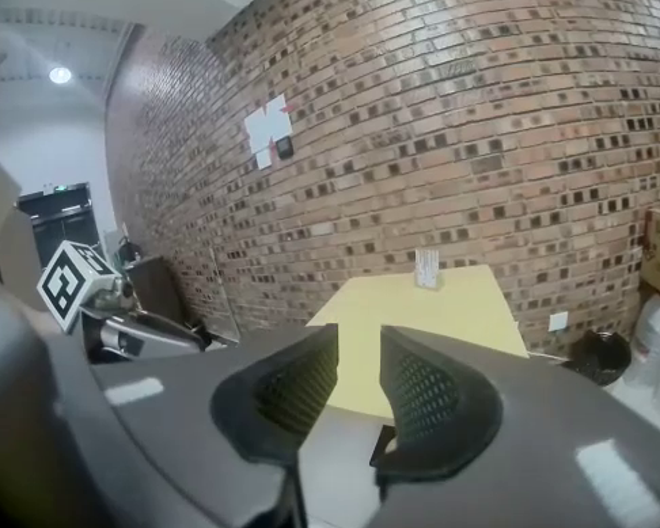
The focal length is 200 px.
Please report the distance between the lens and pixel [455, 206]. approx. 64.4 cm
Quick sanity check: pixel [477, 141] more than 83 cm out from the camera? no
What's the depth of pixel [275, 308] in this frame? approx. 139.9 cm
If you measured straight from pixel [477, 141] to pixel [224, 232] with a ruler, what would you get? approx. 152.7 cm
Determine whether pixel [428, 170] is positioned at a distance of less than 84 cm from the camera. yes
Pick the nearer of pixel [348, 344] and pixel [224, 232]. pixel [348, 344]
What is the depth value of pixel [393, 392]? approx. 10.5 cm
